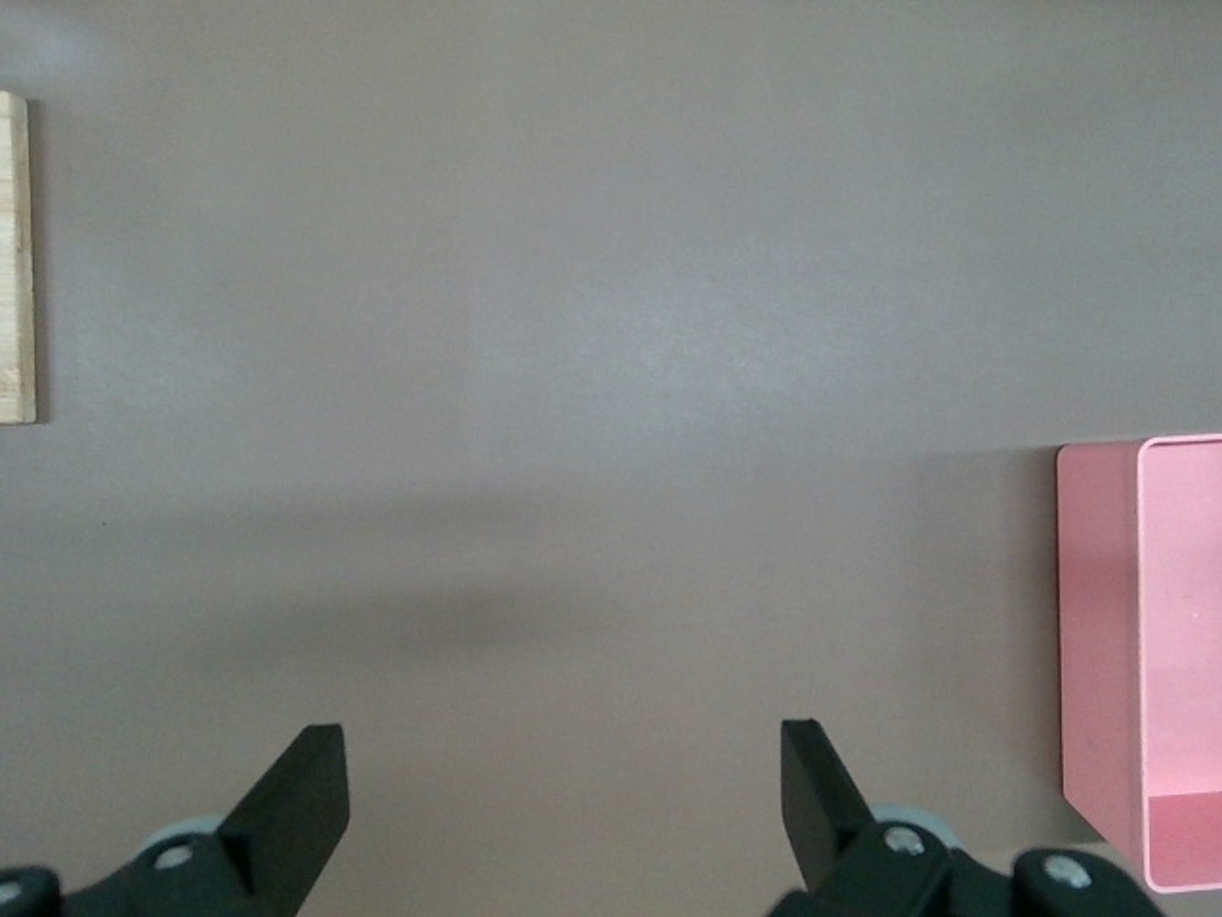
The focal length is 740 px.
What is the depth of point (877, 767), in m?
0.601
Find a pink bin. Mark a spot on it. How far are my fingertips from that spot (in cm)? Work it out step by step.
Where the fingertips would meet: pixel (567, 730), depth ≈ 16.4 cm
Pink bin: pixel (1138, 505), depth ≈ 50.0 cm
Forward = object depth − fingertip depth = 50.0 − 16.4 = 33.6 cm
Right of the fingertips ≈ 36.8 cm
Down from the fingertips ≈ -3.0 cm
Total distance = √(forward² + right² + down²) = √(33.6² + 36.8² + (-3.0)²) = 49.9 cm
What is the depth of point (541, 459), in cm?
57.2
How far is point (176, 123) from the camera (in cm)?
54.2
